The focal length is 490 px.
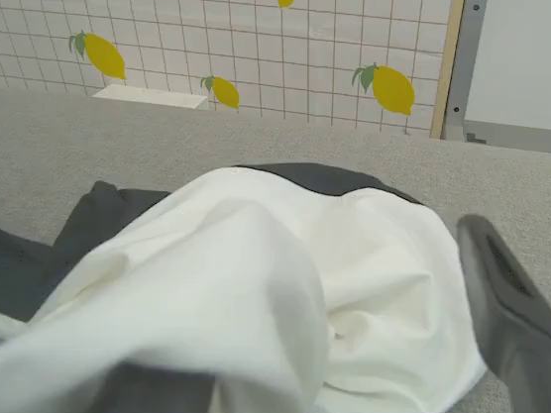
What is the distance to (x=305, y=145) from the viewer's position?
39.7cm

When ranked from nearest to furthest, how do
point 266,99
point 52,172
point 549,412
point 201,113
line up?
point 549,412
point 52,172
point 201,113
point 266,99

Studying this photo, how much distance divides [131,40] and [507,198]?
34.91 inches

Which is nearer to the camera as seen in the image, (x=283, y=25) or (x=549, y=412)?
(x=549, y=412)

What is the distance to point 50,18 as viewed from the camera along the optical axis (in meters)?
1.040

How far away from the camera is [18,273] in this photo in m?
0.264

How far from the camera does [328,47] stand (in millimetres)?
886

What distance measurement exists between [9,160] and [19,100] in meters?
0.134

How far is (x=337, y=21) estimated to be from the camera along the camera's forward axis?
85.4cm

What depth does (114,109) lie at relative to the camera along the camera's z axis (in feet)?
1.496

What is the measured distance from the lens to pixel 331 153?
38.4 centimetres

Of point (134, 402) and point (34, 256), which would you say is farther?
point (34, 256)

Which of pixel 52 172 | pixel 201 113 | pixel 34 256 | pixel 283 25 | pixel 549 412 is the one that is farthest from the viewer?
pixel 283 25

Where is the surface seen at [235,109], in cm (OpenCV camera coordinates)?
(-8.2, -20.3, 102.9)

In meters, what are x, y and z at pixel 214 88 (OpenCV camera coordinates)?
(-0.123, -0.243, 1.016)

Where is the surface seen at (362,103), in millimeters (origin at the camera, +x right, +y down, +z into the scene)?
(168, -200, 928)

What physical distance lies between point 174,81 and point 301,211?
85.6 centimetres

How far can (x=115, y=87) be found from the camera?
3.547 ft

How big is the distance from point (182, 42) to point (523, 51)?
0.696 meters

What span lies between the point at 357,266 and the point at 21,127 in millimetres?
337

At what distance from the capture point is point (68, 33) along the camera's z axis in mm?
1048

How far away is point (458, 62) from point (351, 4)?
30.4 cm

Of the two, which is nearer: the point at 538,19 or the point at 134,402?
the point at 134,402
